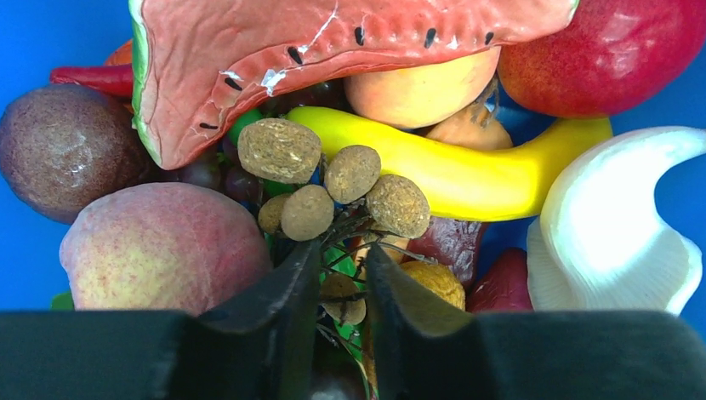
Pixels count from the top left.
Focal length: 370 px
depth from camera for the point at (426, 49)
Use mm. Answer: about 118 millimetres
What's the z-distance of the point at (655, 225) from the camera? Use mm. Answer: about 135 millimetres
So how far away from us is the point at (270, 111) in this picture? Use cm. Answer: about 14.4 centimetres
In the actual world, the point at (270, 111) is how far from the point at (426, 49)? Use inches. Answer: about 2.5 inches
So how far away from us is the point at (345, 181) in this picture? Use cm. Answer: about 12.5 centimetres
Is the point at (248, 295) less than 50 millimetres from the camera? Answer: no
